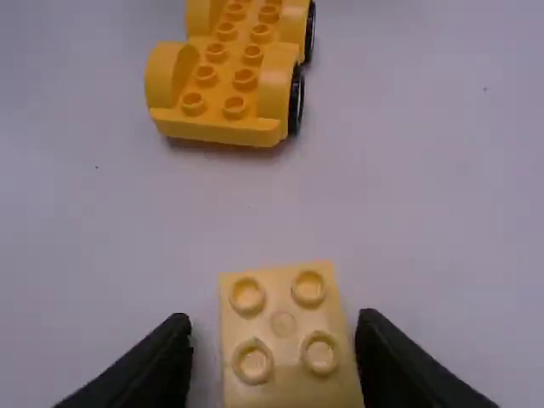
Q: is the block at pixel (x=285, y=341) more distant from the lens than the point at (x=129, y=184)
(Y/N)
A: N.
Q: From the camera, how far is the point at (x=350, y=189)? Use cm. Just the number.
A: 13.1
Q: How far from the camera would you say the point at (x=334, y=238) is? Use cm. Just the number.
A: 12.1
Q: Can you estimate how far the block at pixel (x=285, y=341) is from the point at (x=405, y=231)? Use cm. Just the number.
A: 6.2
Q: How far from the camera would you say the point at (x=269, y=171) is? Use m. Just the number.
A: 0.137
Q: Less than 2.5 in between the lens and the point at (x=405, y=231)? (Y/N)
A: N.
